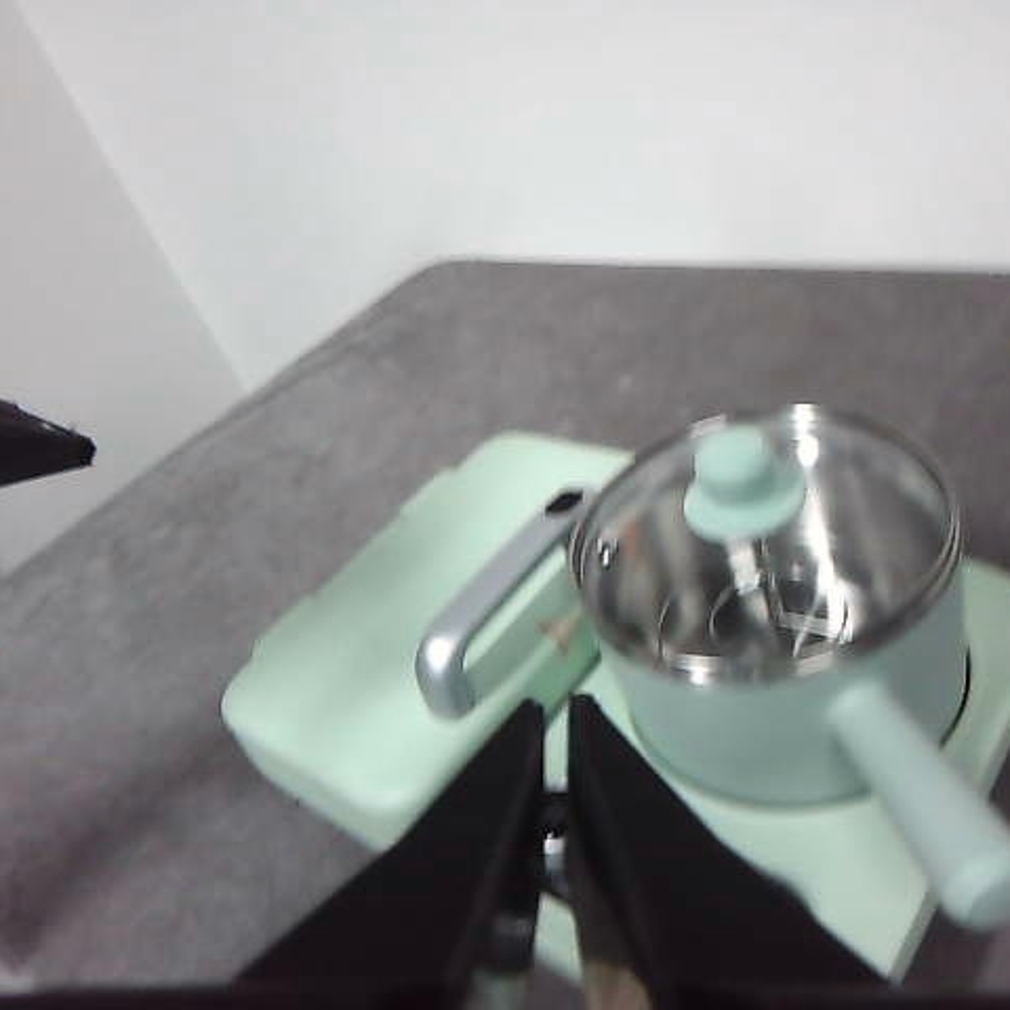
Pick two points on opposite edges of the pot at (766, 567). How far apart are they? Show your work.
Physical size ≈ 16.9 cm
Edge pixels: (719, 792), (867, 421)
Size in pixels = √((867 - 719)² + (792 - 421)²) = 399 px
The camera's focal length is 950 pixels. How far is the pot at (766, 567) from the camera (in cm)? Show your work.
Depth = focal length · physical size / size in pixels = 950 · 16.9 / 399 = 40.2 cm
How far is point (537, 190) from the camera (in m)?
0.989
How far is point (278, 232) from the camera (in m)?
1.316
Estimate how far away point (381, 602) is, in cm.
52.0
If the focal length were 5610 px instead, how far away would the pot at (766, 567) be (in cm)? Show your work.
Depth = focal length · physical size / size in pixels = 5610 · 16.9 / 399 = 237.6 cm
